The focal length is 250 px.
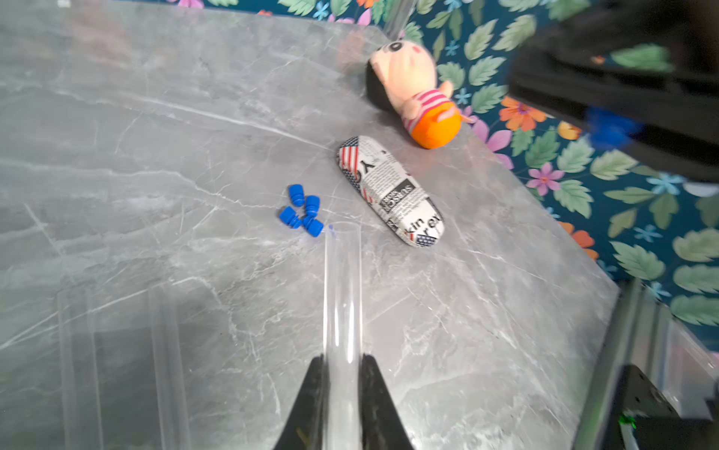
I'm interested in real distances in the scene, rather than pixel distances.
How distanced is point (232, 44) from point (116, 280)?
34.4 cm

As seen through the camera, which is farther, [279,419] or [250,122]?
[250,122]

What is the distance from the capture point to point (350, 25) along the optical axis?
555 mm

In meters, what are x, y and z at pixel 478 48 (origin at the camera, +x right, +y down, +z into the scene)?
(0.271, -0.345, 0.523)

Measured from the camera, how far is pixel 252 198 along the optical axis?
260mm

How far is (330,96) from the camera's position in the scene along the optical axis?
396 millimetres

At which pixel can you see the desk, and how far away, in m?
(156, 156), 0.246 m

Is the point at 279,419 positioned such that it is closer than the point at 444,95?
Yes

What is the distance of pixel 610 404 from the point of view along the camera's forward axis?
28.9 cm

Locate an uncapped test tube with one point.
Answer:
(341, 291)

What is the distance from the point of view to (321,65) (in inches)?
16.99

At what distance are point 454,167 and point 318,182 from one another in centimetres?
24.7

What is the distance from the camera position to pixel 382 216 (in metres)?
0.299

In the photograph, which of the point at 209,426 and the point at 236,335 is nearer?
the point at 209,426

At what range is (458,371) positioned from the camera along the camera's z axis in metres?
0.247

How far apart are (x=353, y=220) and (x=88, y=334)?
0.755 ft

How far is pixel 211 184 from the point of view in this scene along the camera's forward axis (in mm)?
251

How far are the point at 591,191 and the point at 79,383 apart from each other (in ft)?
2.294

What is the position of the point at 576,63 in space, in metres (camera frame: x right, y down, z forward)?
(0.082, -0.054, 0.090)
